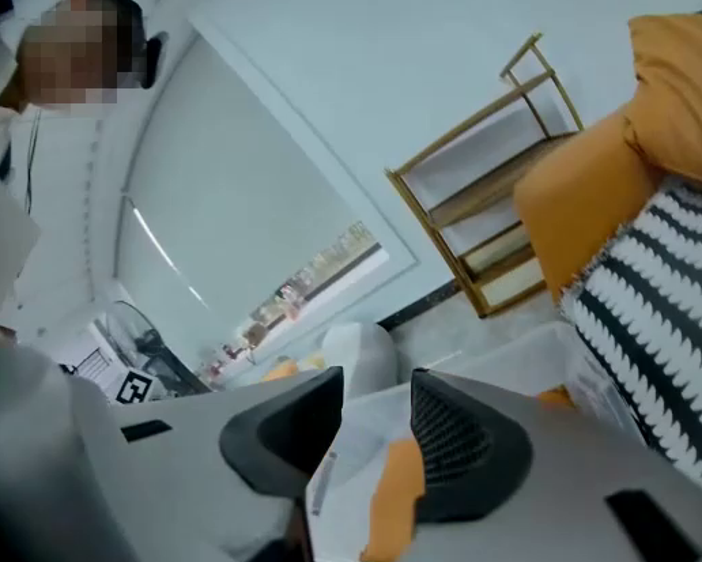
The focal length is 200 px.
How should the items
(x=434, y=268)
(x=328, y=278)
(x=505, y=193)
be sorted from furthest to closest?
1. (x=328, y=278)
2. (x=434, y=268)
3. (x=505, y=193)

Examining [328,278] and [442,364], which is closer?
[442,364]

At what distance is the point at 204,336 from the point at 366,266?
6.916 feet

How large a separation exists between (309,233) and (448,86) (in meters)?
1.06

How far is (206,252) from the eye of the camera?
1.52m

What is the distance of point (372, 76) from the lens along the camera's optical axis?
643 millimetres

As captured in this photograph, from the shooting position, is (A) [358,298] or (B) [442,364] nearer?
(B) [442,364]

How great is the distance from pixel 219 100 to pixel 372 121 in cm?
109.7

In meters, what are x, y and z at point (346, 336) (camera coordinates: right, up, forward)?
(-0.024, -0.261, 0.951)

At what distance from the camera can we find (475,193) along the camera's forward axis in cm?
62.1

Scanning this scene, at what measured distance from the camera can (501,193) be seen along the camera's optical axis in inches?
19.43

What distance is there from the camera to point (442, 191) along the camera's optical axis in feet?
2.65

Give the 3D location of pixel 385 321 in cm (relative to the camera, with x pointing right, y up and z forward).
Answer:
(20.2, -24.4, 119.6)

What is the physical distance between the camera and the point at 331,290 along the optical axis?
138.8 cm

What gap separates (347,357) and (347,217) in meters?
0.75

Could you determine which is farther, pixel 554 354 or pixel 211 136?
pixel 211 136

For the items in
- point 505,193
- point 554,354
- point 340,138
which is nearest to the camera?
point 554,354

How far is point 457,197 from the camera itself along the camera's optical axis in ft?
2.40

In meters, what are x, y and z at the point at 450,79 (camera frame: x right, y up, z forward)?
(0.396, 0.844, 0.568)

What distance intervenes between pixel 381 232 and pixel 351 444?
871 millimetres

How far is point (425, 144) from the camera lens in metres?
0.73

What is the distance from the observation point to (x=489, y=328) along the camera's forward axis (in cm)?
70.4

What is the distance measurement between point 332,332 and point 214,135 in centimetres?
147.9
